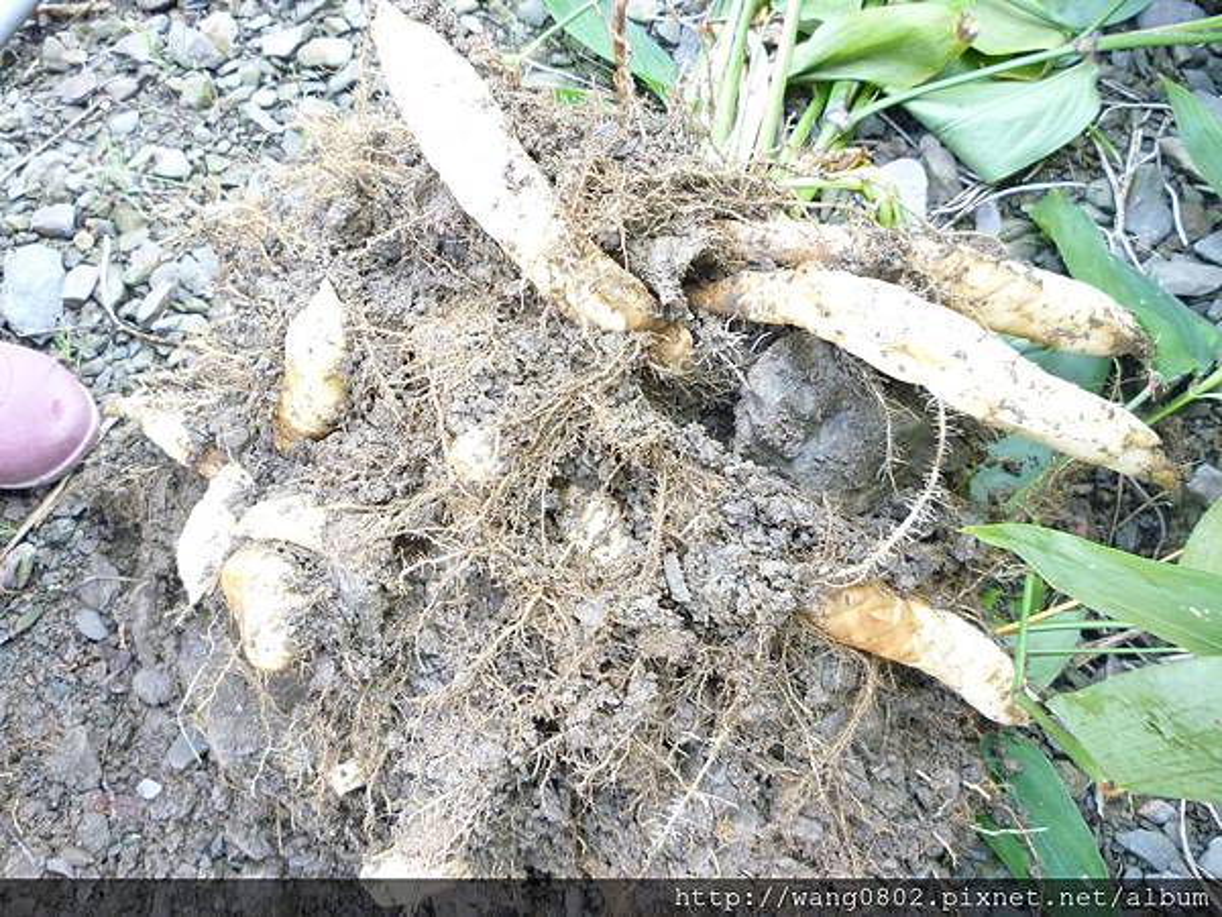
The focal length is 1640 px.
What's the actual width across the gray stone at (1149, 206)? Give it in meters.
0.026 m
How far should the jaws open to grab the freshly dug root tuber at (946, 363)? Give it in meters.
0.038 m
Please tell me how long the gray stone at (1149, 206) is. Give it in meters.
0.053 m
